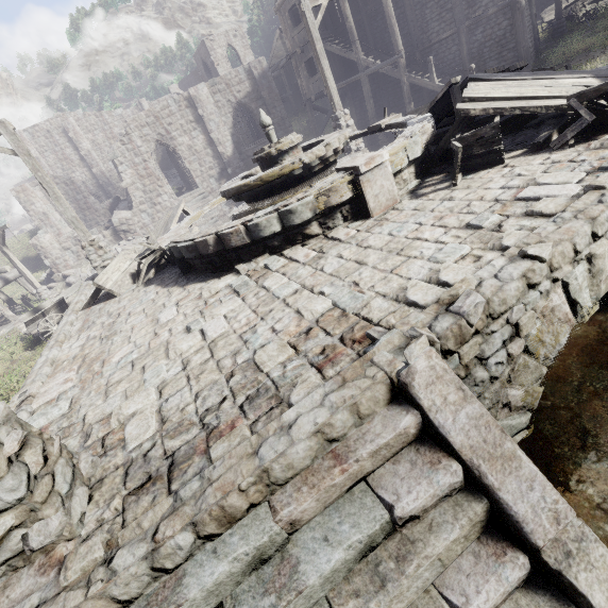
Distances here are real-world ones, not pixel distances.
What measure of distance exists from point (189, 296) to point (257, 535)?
4.35 metres

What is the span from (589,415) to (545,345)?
90 centimetres

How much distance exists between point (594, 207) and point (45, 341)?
1589cm

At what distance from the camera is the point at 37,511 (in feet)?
7.07

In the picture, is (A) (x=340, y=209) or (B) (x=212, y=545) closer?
(B) (x=212, y=545)

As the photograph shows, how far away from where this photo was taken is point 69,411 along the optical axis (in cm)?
388

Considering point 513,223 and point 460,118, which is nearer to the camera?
point 513,223

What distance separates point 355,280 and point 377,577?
2596mm

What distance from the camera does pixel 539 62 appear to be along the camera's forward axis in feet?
59.5

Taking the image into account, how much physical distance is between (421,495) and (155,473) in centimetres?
185

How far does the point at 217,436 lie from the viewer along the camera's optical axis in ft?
8.42

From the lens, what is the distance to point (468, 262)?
10.5ft

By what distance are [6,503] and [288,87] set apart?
42729mm

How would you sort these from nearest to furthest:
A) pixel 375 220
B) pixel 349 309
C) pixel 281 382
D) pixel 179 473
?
pixel 179 473, pixel 281 382, pixel 349 309, pixel 375 220

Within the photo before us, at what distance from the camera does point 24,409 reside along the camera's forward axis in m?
4.23

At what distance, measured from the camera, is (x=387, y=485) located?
2.12m

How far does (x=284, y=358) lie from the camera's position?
305cm

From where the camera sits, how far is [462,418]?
214 centimetres

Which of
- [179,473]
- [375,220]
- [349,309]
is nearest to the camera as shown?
[179,473]

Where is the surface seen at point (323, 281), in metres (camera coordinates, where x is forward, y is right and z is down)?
(4.09, 0.23, -0.27)

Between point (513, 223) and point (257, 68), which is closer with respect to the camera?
point (513, 223)

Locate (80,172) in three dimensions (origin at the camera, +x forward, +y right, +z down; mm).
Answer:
(38126, -25694, -15022)

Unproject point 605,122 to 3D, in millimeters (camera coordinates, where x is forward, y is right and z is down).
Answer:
(4440, 3822, -2306)
